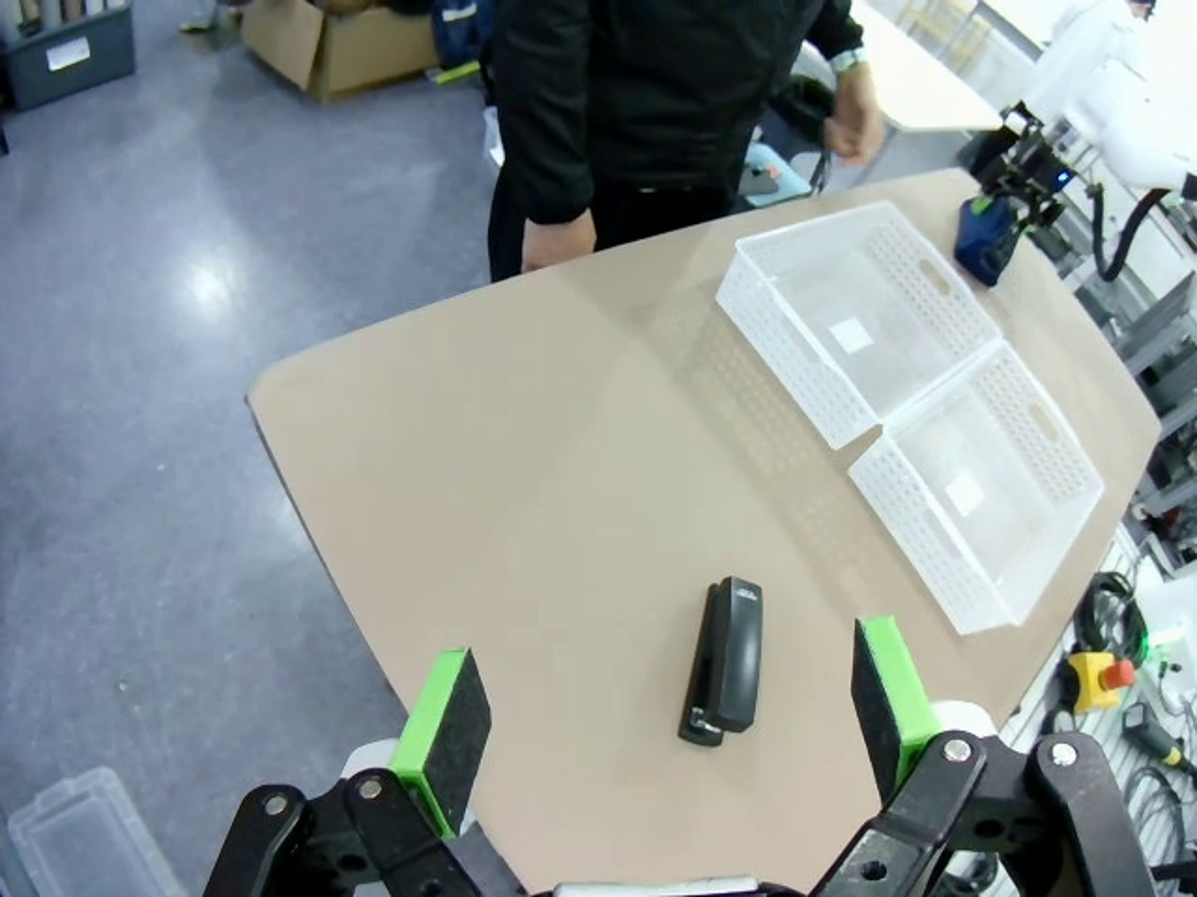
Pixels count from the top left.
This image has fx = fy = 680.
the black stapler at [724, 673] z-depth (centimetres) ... 42.7
